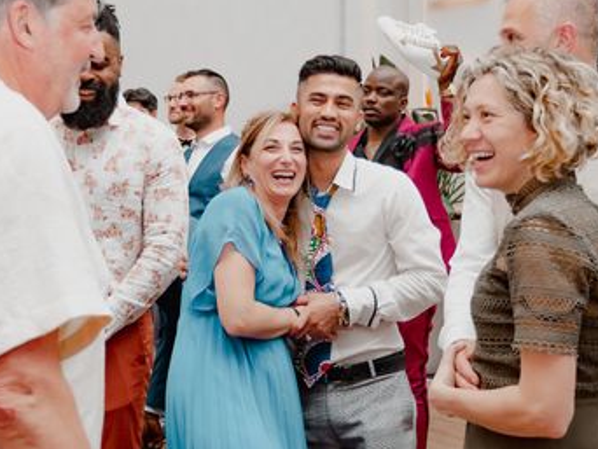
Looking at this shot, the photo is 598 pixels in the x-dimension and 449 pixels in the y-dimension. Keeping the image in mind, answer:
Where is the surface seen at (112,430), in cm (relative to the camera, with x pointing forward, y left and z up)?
(275, 54, -59)

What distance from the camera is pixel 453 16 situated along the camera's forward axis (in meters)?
6.95

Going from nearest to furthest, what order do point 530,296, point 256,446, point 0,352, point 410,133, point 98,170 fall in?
point 0,352, point 530,296, point 256,446, point 98,170, point 410,133

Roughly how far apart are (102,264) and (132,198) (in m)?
1.56

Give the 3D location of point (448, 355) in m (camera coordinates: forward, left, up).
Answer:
(1.83, -0.28, -0.25)

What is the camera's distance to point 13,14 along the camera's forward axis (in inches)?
47.6

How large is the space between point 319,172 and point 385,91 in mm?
1946

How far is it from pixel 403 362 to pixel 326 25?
17.0 feet

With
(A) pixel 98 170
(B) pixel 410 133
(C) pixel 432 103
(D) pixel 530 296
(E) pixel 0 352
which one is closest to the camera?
(E) pixel 0 352

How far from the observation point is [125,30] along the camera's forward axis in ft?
25.2

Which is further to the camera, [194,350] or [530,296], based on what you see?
[194,350]

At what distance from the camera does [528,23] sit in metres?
2.13

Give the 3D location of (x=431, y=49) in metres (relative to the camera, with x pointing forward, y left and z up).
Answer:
(2.88, -0.39, 0.52)

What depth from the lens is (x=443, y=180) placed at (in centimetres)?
441

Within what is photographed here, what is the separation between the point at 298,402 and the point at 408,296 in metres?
0.40

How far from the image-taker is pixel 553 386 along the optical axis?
4.90 feet

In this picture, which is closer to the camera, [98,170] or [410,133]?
[98,170]

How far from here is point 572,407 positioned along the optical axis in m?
1.52

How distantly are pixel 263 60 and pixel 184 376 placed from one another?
5.48 m

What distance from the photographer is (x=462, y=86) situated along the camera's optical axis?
71.4 inches

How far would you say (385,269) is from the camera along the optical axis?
8.37 feet

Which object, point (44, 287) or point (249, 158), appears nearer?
point (44, 287)

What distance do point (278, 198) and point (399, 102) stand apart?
2.15 m
